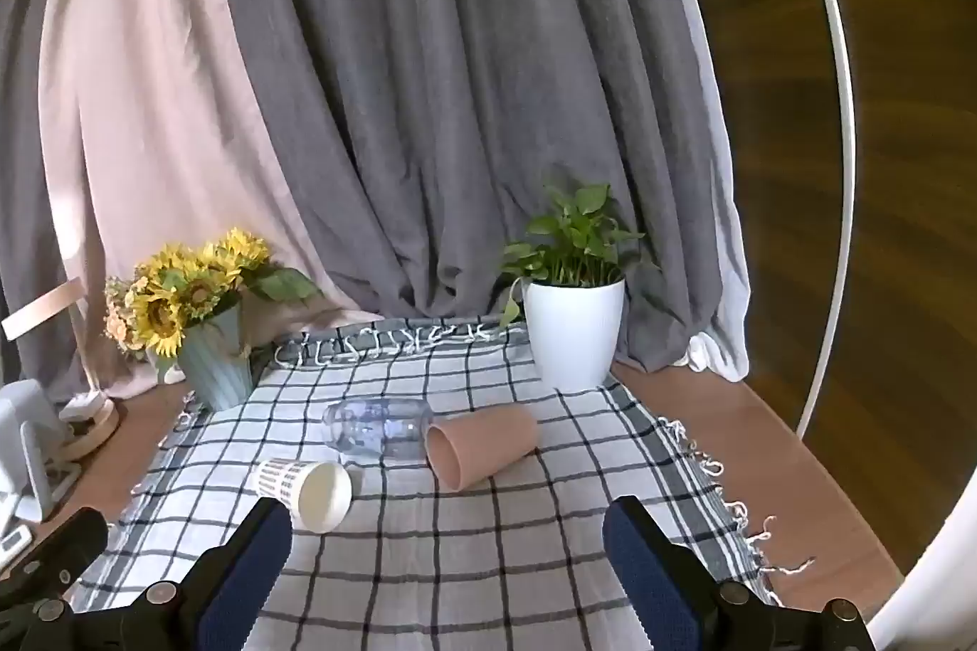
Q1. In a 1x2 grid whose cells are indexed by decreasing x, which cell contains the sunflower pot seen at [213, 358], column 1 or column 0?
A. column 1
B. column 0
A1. A

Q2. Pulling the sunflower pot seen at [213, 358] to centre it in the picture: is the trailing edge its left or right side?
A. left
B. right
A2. A

